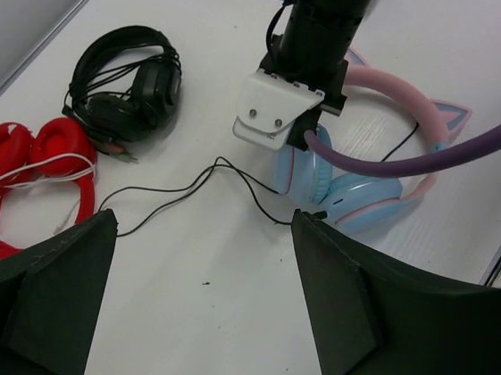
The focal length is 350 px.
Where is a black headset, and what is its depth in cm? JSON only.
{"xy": [114, 118], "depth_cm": 43.0}
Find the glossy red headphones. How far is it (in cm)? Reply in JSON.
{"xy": [61, 153], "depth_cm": 44.8}
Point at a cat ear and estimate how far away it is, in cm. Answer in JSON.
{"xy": [456, 115], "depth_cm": 41.4}
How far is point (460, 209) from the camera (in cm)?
38.2
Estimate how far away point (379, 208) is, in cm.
33.9
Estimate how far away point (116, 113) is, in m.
0.429
